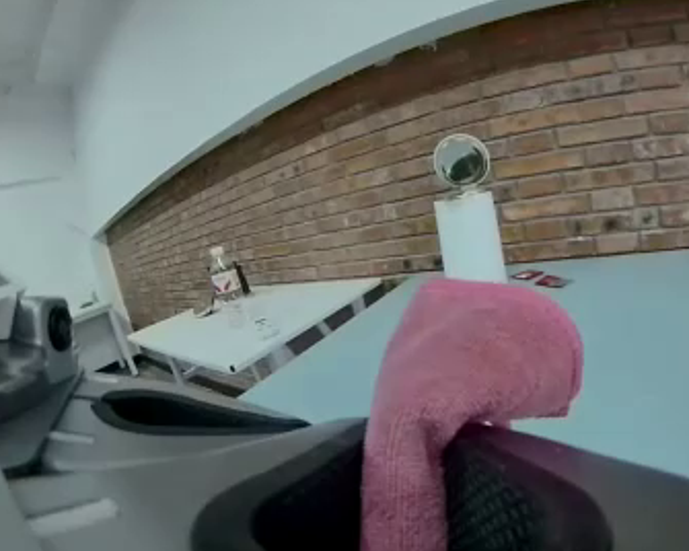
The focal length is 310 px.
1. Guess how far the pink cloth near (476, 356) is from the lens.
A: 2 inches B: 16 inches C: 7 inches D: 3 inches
D: 3 inches
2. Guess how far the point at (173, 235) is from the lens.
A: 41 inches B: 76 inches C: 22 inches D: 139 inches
B: 76 inches
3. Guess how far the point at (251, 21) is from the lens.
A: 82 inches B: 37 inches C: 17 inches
B: 37 inches
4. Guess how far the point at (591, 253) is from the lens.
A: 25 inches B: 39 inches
A: 25 inches
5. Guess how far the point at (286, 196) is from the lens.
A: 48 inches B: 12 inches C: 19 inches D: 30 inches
A: 48 inches
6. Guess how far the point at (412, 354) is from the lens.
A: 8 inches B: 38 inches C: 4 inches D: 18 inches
C: 4 inches
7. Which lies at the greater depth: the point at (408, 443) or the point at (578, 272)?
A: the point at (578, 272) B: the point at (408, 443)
A: the point at (578, 272)
